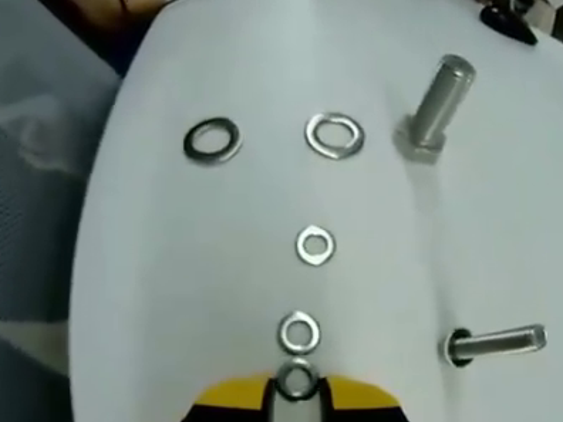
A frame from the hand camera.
To grasp the small silver washer at x=297, y=318, the gripper must open about 0.7 inches.
Seen from the camera, the small silver washer at x=297, y=318 lies at a depth of 5.2 inches.
